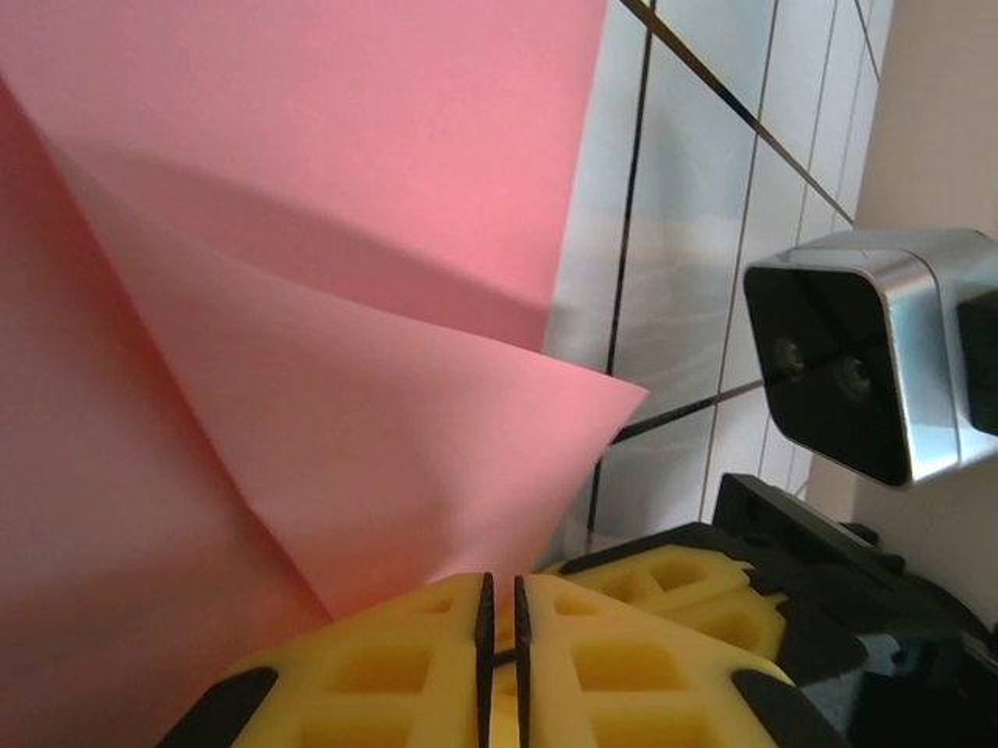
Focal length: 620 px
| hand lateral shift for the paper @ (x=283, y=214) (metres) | left: 0.027 |
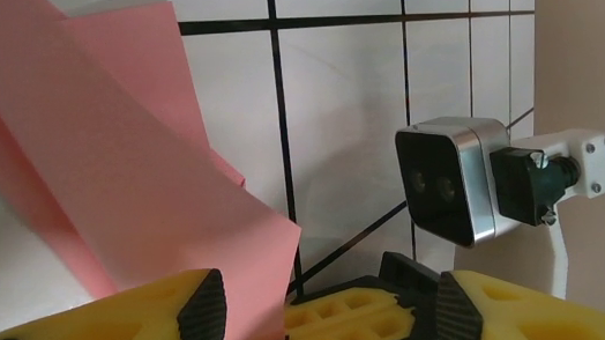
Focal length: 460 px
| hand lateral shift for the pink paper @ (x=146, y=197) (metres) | left: 0.047 |
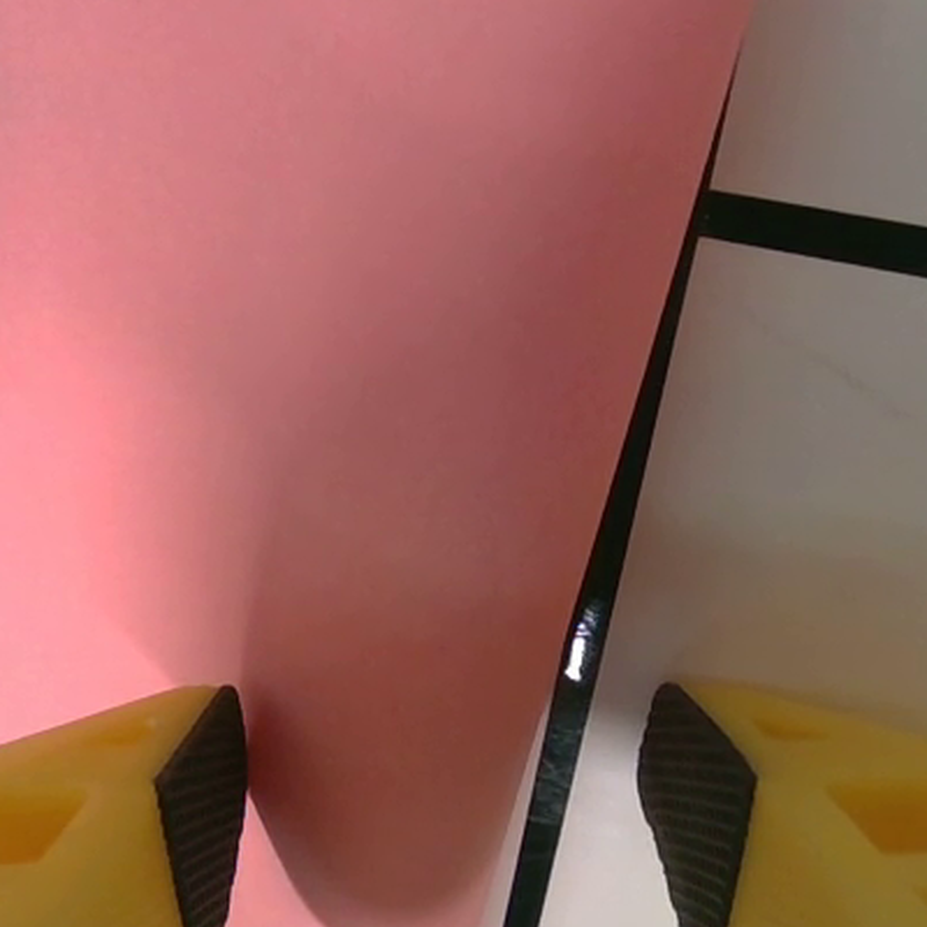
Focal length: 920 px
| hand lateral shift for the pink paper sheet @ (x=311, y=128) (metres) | left: 0.014 |
